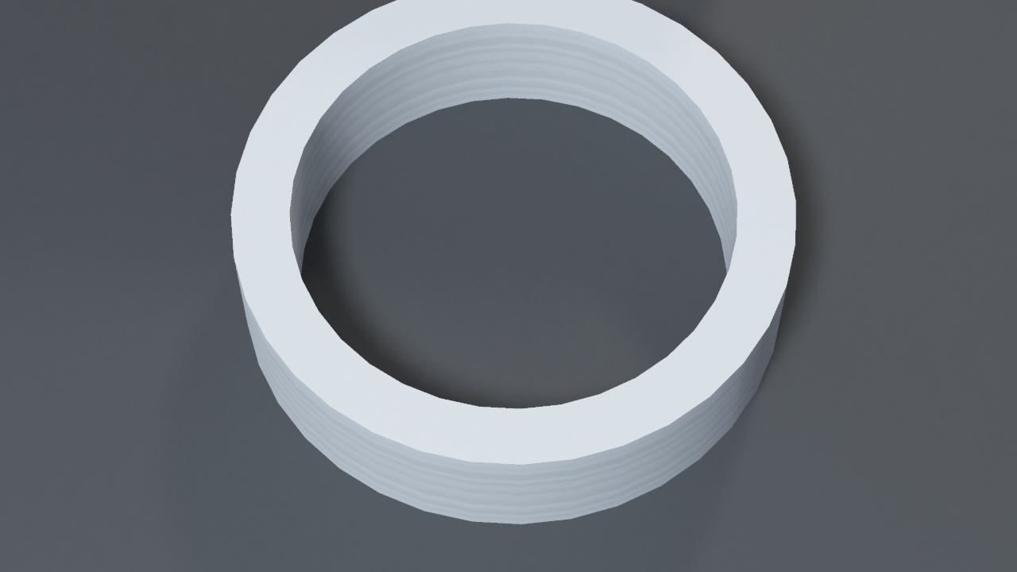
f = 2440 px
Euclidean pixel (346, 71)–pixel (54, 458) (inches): 3
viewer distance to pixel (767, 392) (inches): 17
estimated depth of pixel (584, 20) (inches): 17
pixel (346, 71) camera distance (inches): 17
